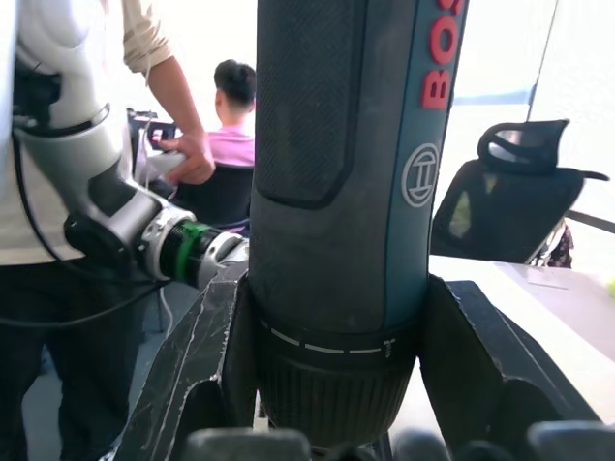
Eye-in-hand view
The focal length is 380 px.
Is the separation between pixel (207, 270) and the camera under 0.59 meters?
1. No 2. Yes
Answer: 2. Yes
Determine the distance from pixel (249, 328) to pixel (175, 229).
1. 0.519 meters 2. 2.076 meters 3. 0.260 meters 4. 1.038 meters
Answer: 3. 0.260 meters
Find the depth of pixel (280, 252).
1. 0.118 meters 2. 0.045 meters 3. 0.190 meters 4. 0.073 meters
Answer: 4. 0.073 meters
What's the camera's distance to pixel (175, 229)?
1. 0.154 meters 2. 0.320 meters 3. 0.663 meters 4. 0.075 meters
Answer: 2. 0.320 meters
Depth-wise, which is further back, pixel (564, 253) or pixel (249, 328)?
1. pixel (564, 253) 2. pixel (249, 328)
Answer: 1. pixel (564, 253)
